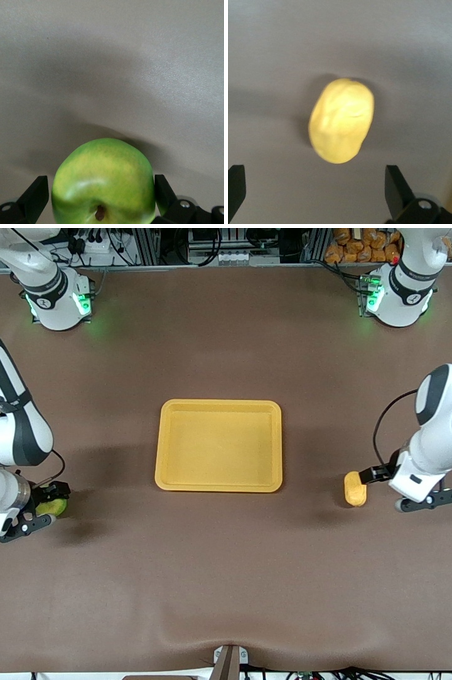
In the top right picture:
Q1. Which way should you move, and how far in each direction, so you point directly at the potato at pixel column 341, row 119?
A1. 20 mm right; 29 mm up

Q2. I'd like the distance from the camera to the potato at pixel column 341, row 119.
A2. 228 mm

